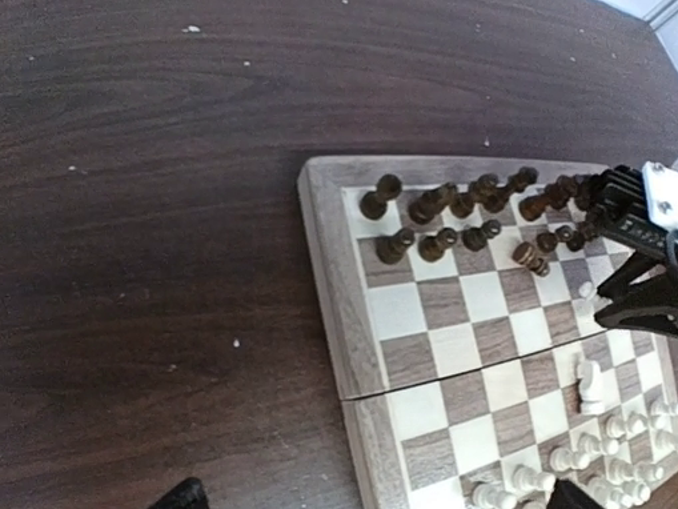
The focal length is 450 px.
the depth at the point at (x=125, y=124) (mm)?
Around 267mm.
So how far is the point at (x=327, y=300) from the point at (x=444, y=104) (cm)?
Estimated: 20.2cm.
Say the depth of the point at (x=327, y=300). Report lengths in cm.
The point at (x=327, y=300) sits about 24.9cm away.
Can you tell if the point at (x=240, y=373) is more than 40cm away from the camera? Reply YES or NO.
NO.
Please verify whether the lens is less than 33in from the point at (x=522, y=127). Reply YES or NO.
YES.
